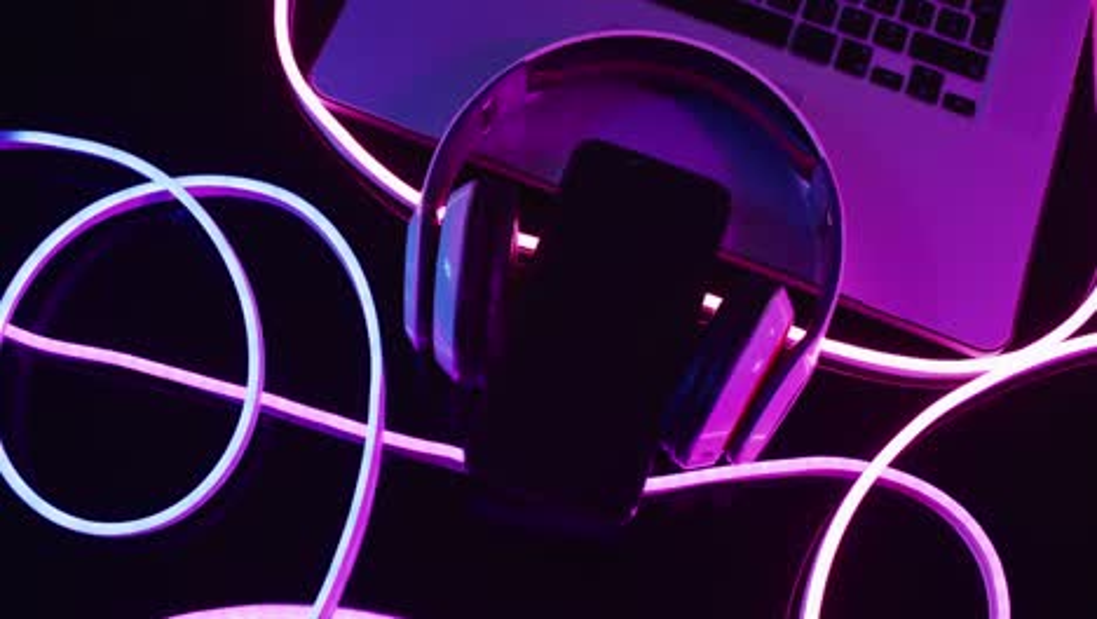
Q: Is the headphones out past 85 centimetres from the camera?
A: no
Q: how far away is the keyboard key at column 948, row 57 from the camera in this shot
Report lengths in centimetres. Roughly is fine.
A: 61
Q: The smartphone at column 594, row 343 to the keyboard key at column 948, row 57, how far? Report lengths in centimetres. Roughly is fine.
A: 24
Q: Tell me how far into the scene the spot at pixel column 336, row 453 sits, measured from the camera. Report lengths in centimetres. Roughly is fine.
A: 55
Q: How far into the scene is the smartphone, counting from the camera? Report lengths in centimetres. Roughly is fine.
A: 49
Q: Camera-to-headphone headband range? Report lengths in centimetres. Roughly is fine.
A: 59
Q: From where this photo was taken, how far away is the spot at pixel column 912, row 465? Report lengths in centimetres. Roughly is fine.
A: 58
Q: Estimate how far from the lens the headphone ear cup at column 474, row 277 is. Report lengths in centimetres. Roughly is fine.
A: 49
